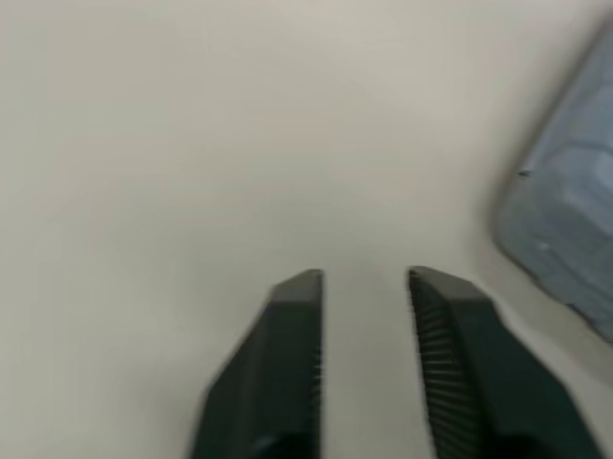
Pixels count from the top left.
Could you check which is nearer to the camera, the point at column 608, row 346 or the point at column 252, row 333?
point at column 252, row 333
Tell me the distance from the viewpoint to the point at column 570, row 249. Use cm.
15
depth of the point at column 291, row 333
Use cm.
7
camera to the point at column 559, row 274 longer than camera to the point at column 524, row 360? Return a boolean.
true
